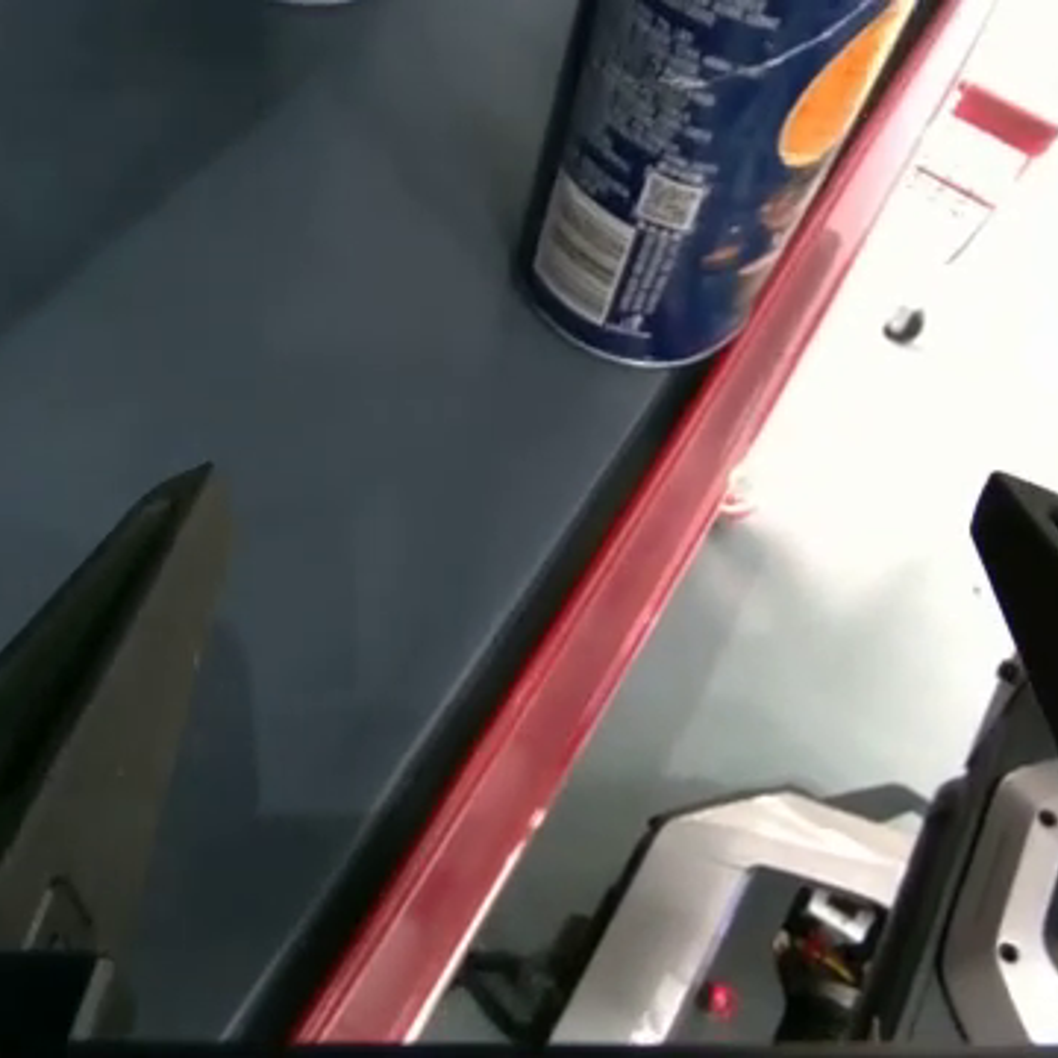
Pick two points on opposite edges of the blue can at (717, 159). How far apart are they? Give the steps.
True span ≈ 6.1 cm
Endpoints: (574, 88), (805, 203)
Span in pixels = √((805 − 574)² + (203 − 88)²) = 258 px
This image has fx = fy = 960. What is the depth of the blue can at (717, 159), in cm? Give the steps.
Depth = focal length × true span / span in pixels = 960 × 6.1 / 258 = 22.7 cm
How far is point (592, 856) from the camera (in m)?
1.12
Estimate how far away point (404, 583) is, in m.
0.22
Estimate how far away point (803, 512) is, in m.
1.41
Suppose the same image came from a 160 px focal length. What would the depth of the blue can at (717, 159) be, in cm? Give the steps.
Depth = focal length × true span / span in pixels = 160 × 6.1 / 258 = 3.8 cm
